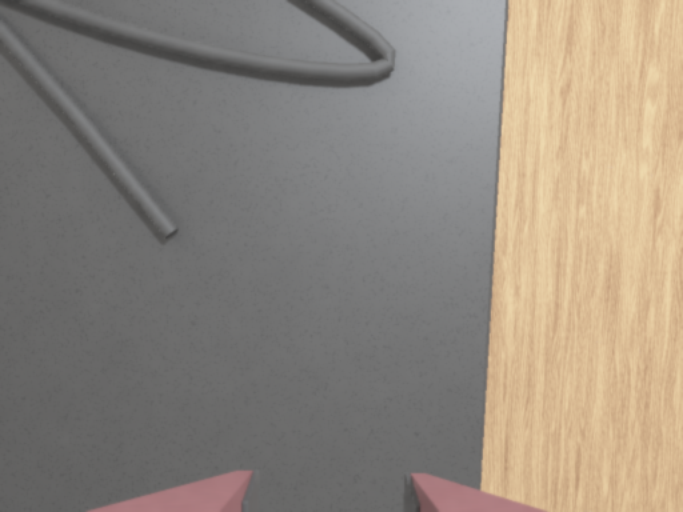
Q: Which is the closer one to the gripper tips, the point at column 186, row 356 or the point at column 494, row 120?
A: The point at column 186, row 356
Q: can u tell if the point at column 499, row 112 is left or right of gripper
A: Right
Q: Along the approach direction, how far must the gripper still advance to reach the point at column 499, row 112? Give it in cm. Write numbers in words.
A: Twelve centimetres
